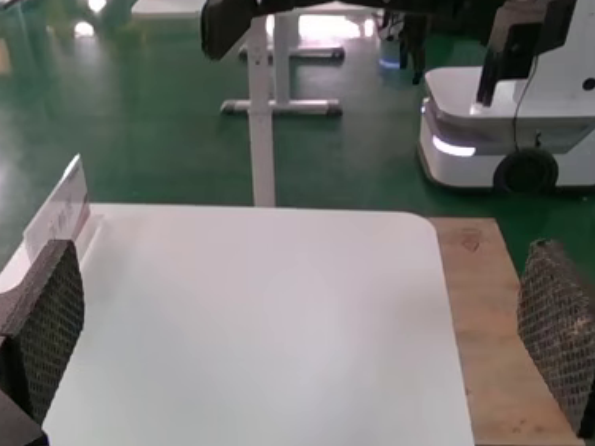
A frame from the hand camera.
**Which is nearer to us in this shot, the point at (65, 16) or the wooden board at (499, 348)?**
The wooden board at (499, 348).

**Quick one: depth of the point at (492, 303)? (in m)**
Looks like 1.602m.

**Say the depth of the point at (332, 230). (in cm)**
Close to 97.5cm.

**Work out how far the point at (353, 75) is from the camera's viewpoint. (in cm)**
Roughly 349.5cm.

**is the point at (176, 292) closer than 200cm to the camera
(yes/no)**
Yes.

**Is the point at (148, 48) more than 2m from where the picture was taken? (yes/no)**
Yes.

